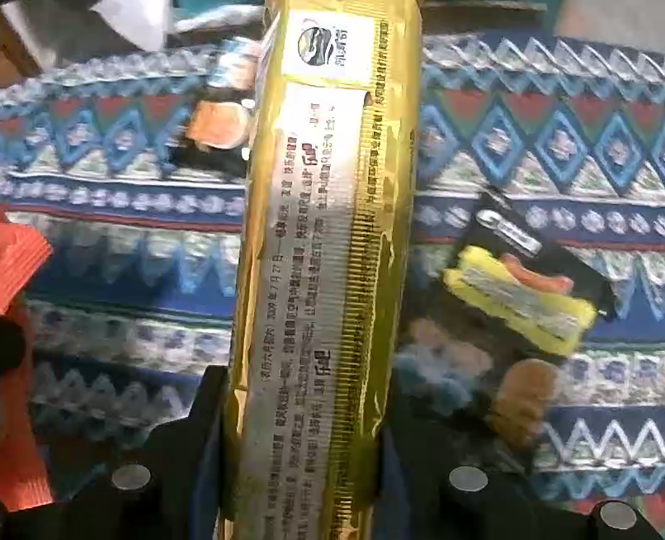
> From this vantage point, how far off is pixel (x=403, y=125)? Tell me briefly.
Looking through the camera, pixel (x=403, y=125) is about 9.9 centimeters away.
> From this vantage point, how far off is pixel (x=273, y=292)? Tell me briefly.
Looking through the camera, pixel (x=273, y=292) is about 9.4 centimeters away.
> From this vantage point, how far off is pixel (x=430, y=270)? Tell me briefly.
Looking through the camera, pixel (x=430, y=270) is about 24.4 centimeters away.
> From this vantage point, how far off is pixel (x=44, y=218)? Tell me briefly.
Looking through the camera, pixel (x=44, y=218) is about 26.7 centimeters away.
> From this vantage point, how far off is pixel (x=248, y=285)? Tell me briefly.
Looking through the camera, pixel (x=248, y=285) is about 9.5 centimeters away.
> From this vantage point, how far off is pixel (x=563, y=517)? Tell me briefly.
Looking through the camera, pixel (x=563, y=517) is about 7.2 centimeters away.
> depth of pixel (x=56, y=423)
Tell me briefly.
From where the picture was taken, pixel (x=56, y=423) is about 22.9 centimeters away.
